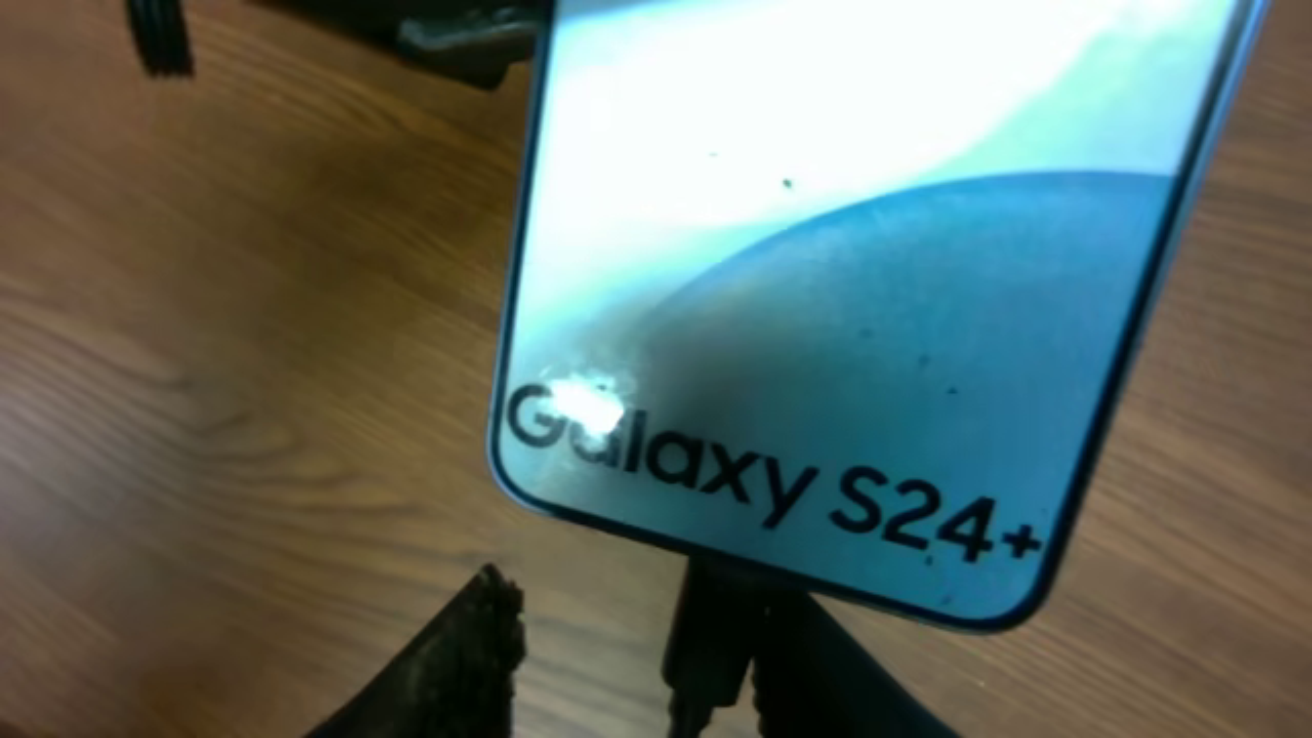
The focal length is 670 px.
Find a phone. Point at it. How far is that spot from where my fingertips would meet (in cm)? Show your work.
Where the fingertips would meet: at (648, 611), depth: about 9.5 cm
Phone: at (857, 193), depth: about 7.1 cm
Forward = object depth - fingertip depth = 7.1 - 9.5 = -2.4 cm
Right of the fingertips: about 2.2 cm
Down from the fingertips: about -5.3 cm
Straight-line distance = sqrt(forward^2 + right^2 + down^2) = sqrt((-2.4)^2 + 2.2^2 + (-5.3)^2) = 6.2 cm
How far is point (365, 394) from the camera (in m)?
0.298
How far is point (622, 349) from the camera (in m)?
0.078
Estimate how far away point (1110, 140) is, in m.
0.065
